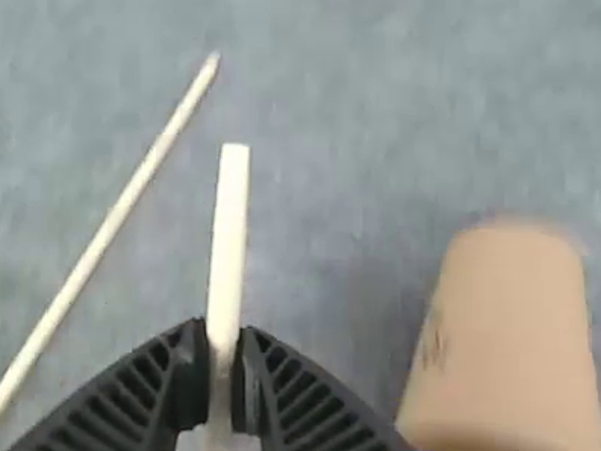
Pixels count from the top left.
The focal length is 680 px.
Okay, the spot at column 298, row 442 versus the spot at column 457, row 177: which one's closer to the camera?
the spot at column 298, row 442
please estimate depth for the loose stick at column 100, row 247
roughly 29.2 centimetres
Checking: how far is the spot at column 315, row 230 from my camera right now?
roughly 31.3 centimetres
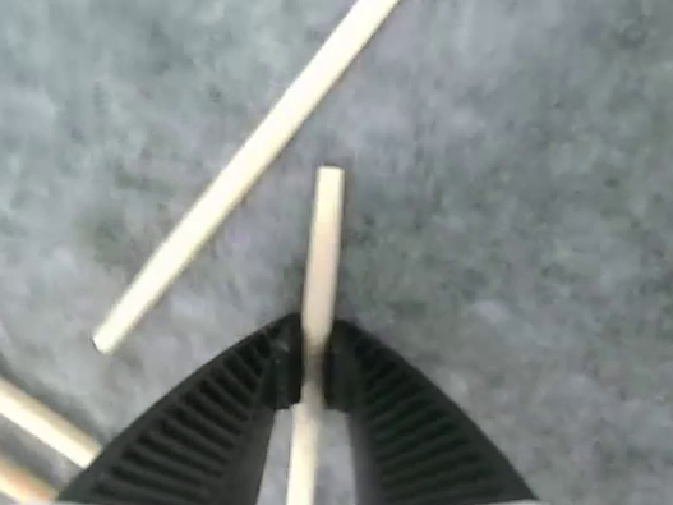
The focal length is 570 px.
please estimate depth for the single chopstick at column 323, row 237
roughly 11.3 centimetres
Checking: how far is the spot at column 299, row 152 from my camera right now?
roughly 11.1 centimetres
